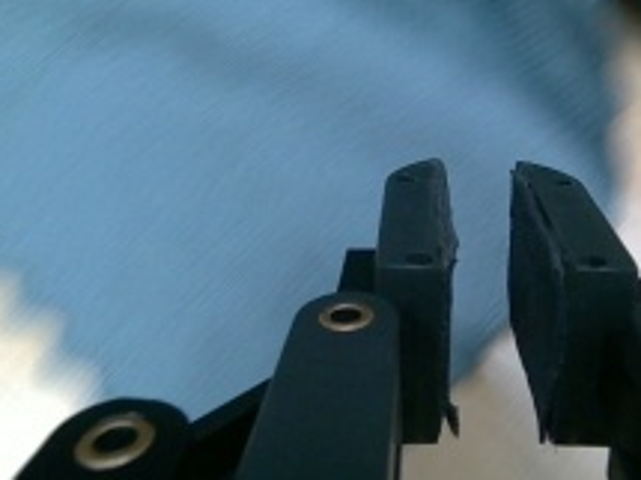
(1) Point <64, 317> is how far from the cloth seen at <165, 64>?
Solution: Approximately 0.062 m.
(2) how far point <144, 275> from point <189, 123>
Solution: Approximately 0.040 m.
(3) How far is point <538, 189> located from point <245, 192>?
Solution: Approximately 0.066 m.
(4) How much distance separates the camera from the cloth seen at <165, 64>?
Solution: Approximately 0.160 m.
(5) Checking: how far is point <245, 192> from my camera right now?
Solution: Approximately 0.136 m.
